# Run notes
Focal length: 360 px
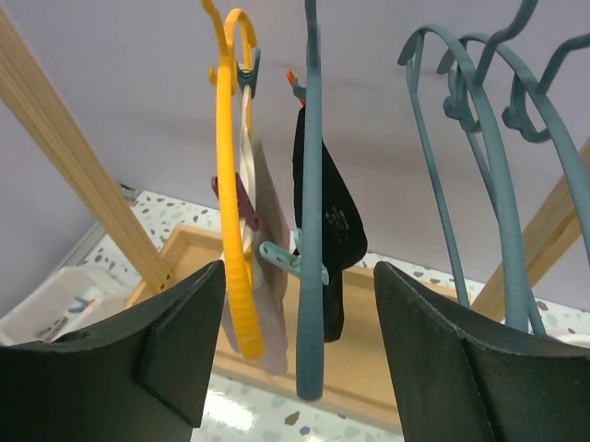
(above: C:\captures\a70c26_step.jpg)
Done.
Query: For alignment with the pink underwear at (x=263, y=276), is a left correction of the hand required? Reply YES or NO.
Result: YES
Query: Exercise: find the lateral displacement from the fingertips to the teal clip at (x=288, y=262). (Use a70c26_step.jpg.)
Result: Roughly 0.009 m left.
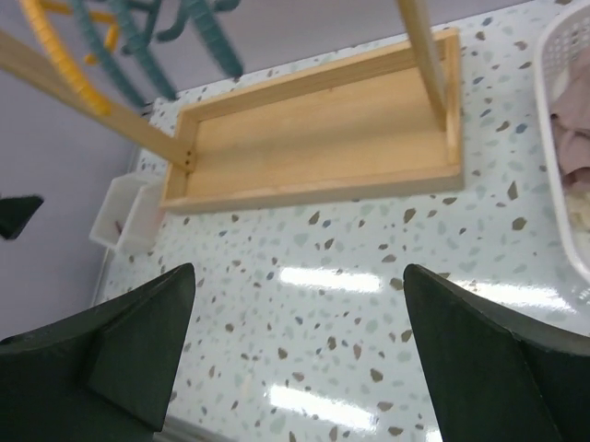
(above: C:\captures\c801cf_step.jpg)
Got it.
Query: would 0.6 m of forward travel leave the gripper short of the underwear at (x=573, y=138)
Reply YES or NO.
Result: NO
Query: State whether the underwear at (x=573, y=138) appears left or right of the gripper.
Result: Right!
